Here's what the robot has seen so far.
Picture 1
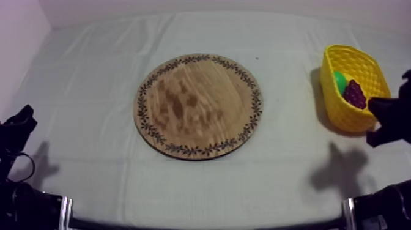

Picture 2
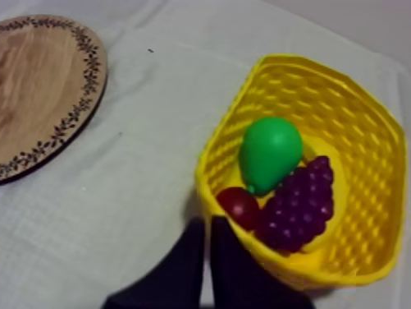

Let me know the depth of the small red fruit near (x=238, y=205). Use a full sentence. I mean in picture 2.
In camera coordinates, the small red fruit near (x=238, y=205) has a depth of 28.4 centimetres.
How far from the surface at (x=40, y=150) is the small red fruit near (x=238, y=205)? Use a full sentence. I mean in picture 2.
A string stretched from the small red fruit near (x=238, y=205) to the surface at (x=40, y=150) would measure 21.3 centimetres.
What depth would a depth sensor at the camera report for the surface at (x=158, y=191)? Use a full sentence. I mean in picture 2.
The surface at (x=158, y=191) lies at roughly 31.8 centimetres from the camera.
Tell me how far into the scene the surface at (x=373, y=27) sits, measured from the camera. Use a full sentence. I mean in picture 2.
The depth of the surface at (x=373, y=27) is 51.4 centimetres.
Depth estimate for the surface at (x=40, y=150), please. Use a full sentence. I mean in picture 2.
As far as I can tell, the surface at (x=40, y=150) is 30.9 centimetres from the camera.
